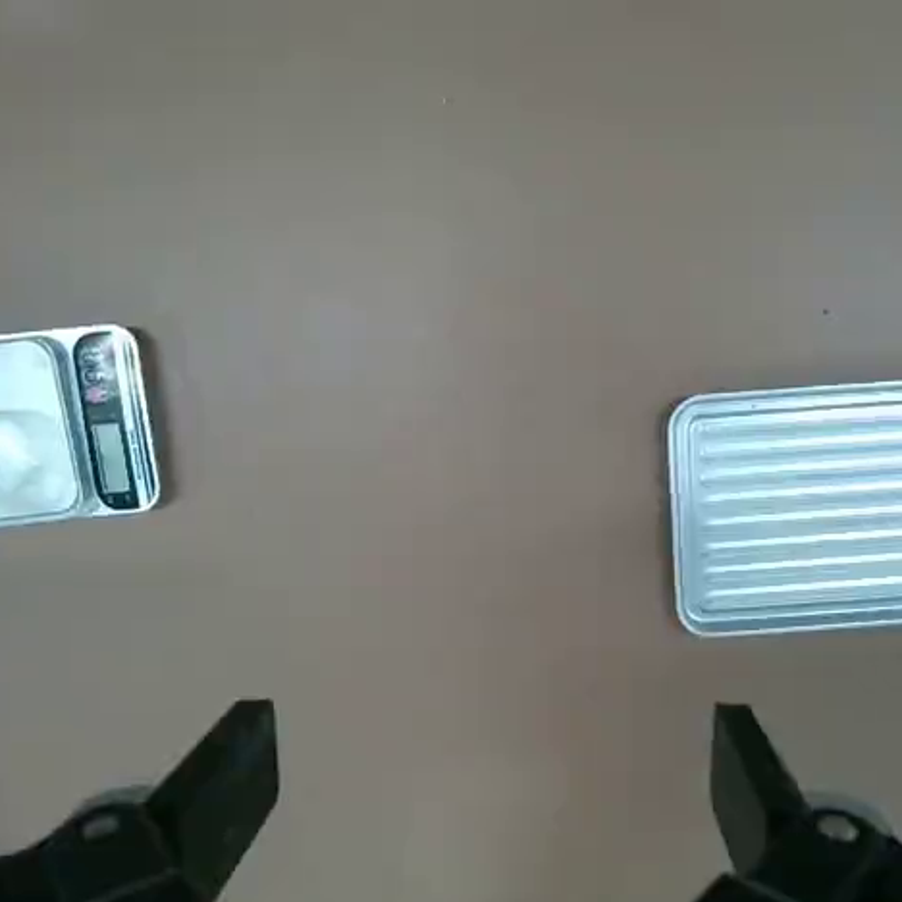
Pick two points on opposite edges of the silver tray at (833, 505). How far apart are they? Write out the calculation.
Actual span ~ 19.5 cm
Edge pixels: (827, 388), (842, 625)
Span in the image = sqrt((842 - 827)**2 + (625 - 388)**2) = 237 px
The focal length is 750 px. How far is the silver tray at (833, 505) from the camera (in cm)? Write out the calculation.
Distance from the camera = focal length * actual span / span in the image = 750 * 19.5 / 237 = 61.7 cm
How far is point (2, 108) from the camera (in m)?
0.57
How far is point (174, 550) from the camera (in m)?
0.62
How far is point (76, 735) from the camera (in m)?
0.64
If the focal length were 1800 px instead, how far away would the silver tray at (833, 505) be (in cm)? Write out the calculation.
Distance from the camera = focal length * actual span / span in the image = 1800 * 19.5 / 237 = 148.1 cm
